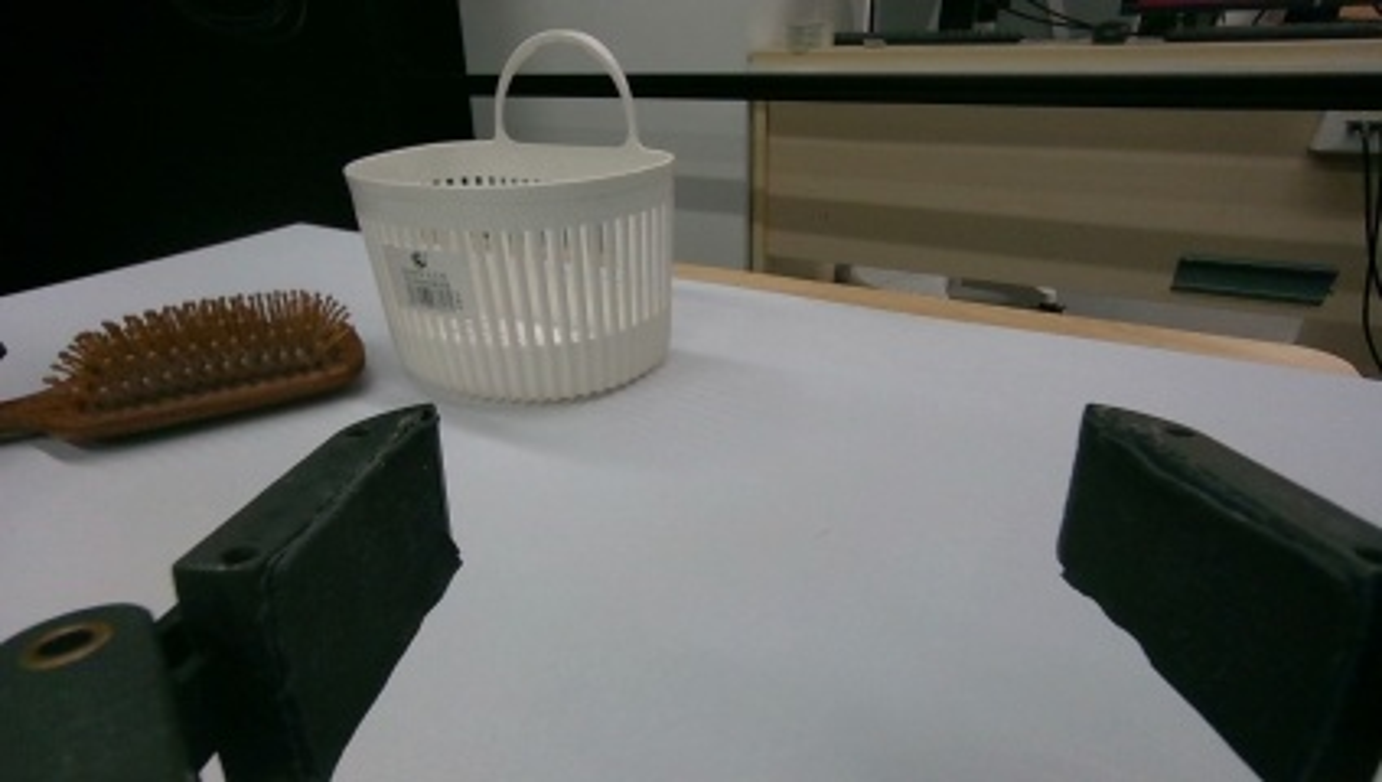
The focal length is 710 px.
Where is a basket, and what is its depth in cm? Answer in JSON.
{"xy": [513, 278], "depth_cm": 29.9}
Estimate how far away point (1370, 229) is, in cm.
108.6
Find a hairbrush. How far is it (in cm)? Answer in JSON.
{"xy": [197, 369], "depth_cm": 31.1}
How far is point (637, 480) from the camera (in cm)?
27.0
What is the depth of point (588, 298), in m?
0.31
